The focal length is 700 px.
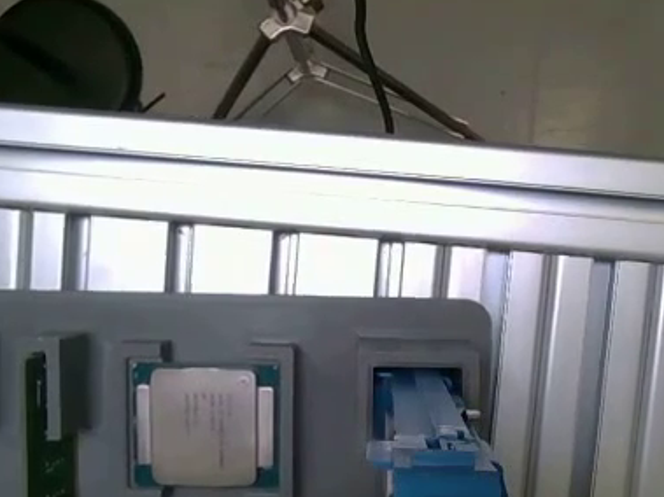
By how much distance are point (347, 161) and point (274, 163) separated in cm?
2.8

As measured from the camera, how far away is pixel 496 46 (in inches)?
41.95

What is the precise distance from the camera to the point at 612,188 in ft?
0.877

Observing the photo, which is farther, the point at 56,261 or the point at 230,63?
the point at 230,63

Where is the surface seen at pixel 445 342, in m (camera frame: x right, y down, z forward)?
(0.040, 0.033, 0.242)

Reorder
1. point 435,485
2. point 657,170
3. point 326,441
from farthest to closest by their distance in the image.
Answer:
point 657,170 > point 326,441 > point 435,485

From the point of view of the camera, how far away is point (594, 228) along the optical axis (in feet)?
0.870

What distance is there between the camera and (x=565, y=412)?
0.843 ft

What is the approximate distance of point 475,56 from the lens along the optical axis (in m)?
1.066

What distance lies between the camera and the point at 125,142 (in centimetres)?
27.3

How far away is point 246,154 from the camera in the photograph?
10.67 inches

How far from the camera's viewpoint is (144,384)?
24.5 centimetres

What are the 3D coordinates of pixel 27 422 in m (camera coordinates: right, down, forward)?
(-0.101, 0.058, 0.232)

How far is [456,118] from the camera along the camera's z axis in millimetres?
1057

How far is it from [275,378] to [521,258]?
10.4cm

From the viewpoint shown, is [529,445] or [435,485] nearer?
[435,485]

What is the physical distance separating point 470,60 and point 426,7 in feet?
0.338

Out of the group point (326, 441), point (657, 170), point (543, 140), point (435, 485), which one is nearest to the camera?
point (435, 485)

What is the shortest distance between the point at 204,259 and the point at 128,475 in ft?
0.274

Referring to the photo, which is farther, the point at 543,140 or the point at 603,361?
the point at 543,140

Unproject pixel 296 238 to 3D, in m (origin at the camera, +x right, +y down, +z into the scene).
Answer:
(-0.013, -0.003, 0.270)

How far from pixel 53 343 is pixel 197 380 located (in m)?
0.050

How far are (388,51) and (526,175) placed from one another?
2.790 feet
